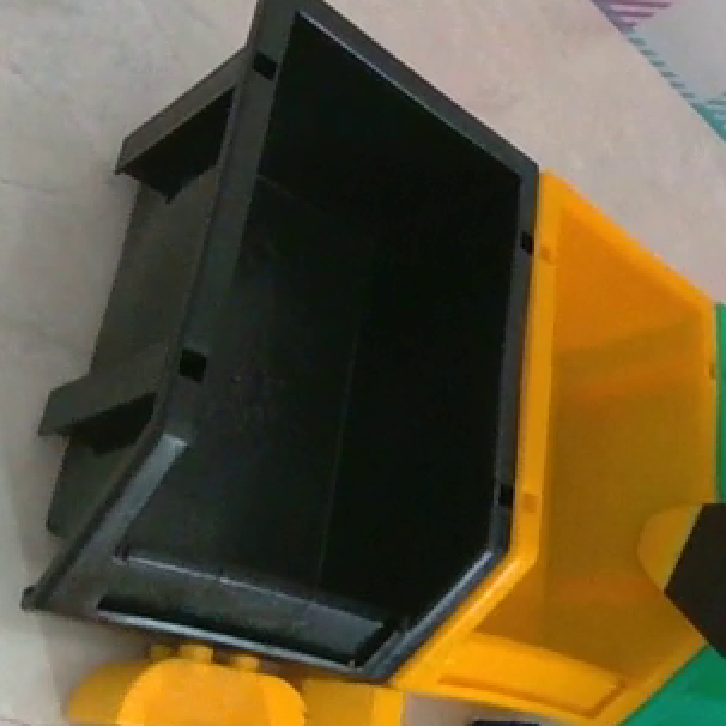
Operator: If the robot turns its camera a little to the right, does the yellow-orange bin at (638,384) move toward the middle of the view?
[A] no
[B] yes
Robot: B
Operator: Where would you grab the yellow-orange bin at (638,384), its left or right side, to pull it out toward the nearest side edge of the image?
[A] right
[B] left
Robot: A
